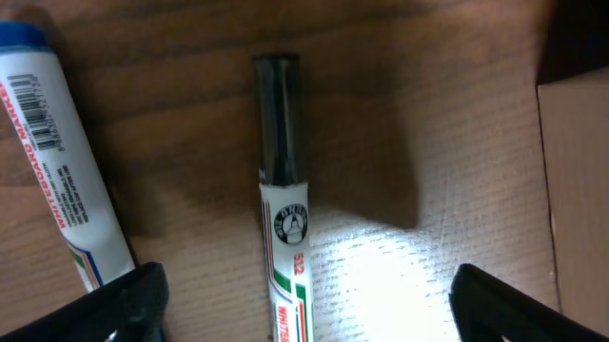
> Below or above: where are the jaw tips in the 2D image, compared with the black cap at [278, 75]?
below
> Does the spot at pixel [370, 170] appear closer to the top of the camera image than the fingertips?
yes
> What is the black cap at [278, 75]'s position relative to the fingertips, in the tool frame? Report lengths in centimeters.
0.7 to the left, then 5.8 up, then 1.9 forward
